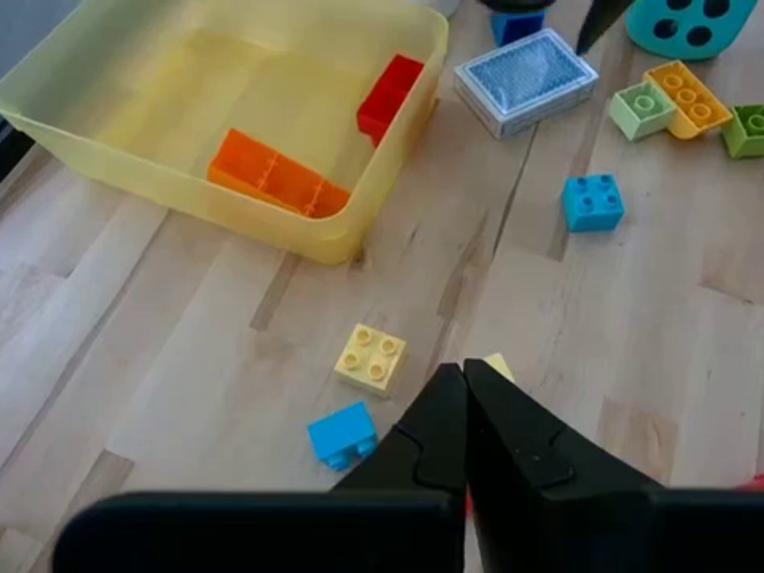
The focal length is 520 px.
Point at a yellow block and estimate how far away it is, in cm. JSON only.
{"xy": [371, 357], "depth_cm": 29.5}
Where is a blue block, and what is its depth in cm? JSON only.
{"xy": [339, 436], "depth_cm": 26.4}
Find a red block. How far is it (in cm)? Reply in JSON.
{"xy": [389, 97], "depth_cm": 35.5}
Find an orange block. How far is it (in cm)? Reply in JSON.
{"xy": [276, 175], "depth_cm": 31.7}
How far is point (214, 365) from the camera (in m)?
0.32
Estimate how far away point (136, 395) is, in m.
0.31
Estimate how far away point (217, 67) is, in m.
0.42
